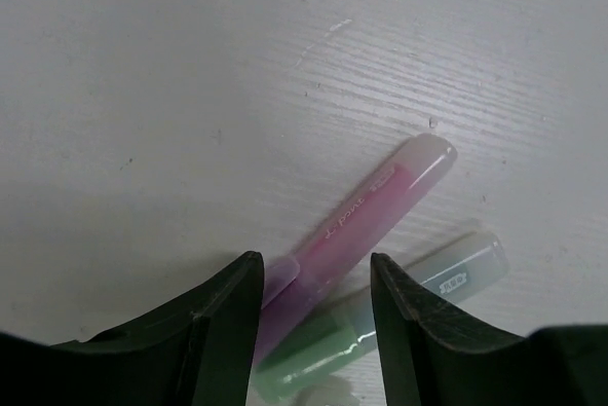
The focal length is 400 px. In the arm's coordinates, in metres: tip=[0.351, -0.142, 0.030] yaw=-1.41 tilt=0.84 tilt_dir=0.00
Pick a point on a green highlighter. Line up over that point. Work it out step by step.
Green highlighter: pixel (334, 338)
Where the gripper would land: (311, 254)
Error right in the picture ~ 0.008 m
Error up in the picture ~ -0.033 m
Picture right, in the arm's axes = (cos(yaw), sin(yaw)) = (cos(-1.41), sin(-1.41)) = (0.160, -0.987)
Picture up, in the arm's axes = (-sin(yaw), cos(yaw)) = (0.987, 0.160)
Move = error right * picture right + error up * picture up = 0.008 * (0.160, -0.987) + (-0.033) * (0.987, 0.160) = (-0.031, -0.013) m
Goal = tip + move = (0.351, -0.142) + (-0.031, -0.013) = (0.320, -0.155) m
Distance to move = sqrt((-0.031)**2 + (-0.013)**2) = 0.034 m
Lined up already (within 0.02 m)? 0.034 >= 0.02, so no
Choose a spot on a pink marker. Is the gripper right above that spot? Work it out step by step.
Pink marker: pixel (375, 208)
Where the gripper would land: (311, 254)
Error right in the picture ~ 0.027 m
Error up in the picture ~ 0.018 m
Picture right, in the arm's axes = (cos(yaw), sin(yaw)) = (cos(-1.41), sin(-1.41)) = (0.160, -0.987)
Picture up, in the arm's axes = (-sin(yaw), cos(yaw)) = (0.987, 0.160)
Move = error right * picture right + error up * picture up = 0.027 * (0.160, -0.987) + 0.018 * (0.987, 0.160) = (0.022, -0.024) m
Goal = tip + move = (0.351, -0.142) + (0.022, -0.024) = (0.373, -0.166) m
Distance to move = sqrt(0.022**2 + (-0.024)**2) = 0.033 m
Lined up (within 0.02 m)? 0.033 >= 0.02, so no
